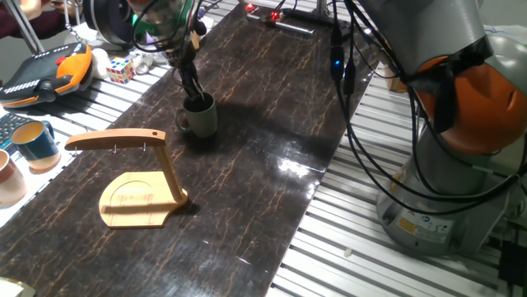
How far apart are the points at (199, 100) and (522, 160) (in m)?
0.69
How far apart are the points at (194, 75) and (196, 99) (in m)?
0.07
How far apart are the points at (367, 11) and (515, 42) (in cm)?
22.2
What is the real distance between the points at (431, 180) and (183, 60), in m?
0.57
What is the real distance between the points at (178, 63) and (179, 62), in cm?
0.4
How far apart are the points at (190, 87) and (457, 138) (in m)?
0.59
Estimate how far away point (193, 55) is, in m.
0.87
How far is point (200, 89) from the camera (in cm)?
99.3
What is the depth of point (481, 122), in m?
0.47
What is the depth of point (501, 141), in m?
0.47
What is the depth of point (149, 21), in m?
0.77
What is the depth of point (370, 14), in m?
0.52
